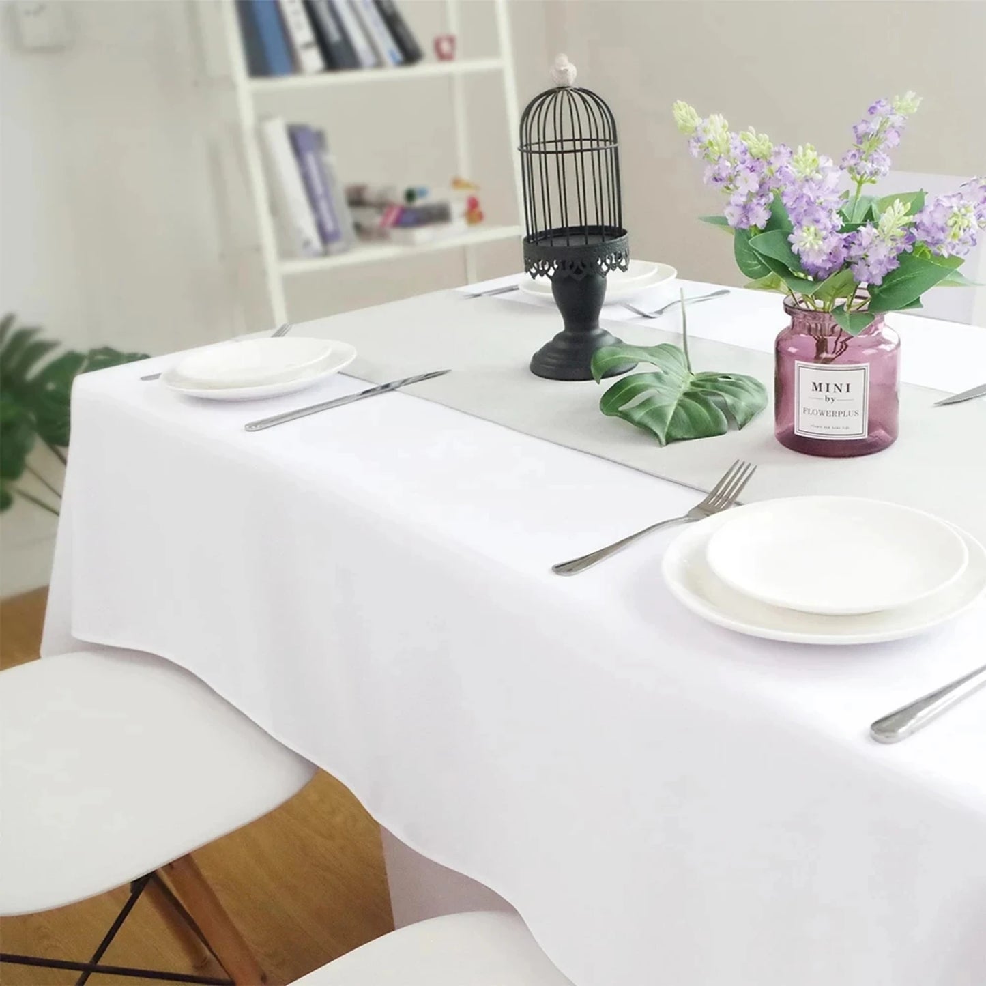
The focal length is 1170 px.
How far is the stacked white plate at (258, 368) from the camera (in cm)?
136.8
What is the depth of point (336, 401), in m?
1.254
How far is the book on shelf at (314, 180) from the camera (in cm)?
258.4
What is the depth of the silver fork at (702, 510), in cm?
91.3
